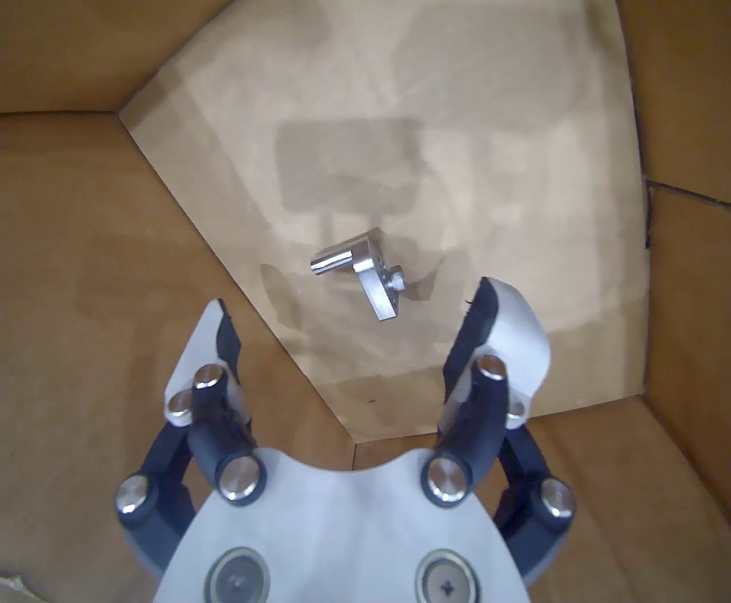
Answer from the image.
Which is closer: pixel x=252, y=388, pixel x=454, y=100? pixel x=454, y=100
Guess how far pixel x=420, y=542 is from the lens. (Unit: cm) Digits only. 4.9
depth of pixel x=341, y=12
(Unit: cm) Digits only. 10.3
What is the distance between the camera and pixel x=187, y=330? (Unit: cm) Digits only. 13.7
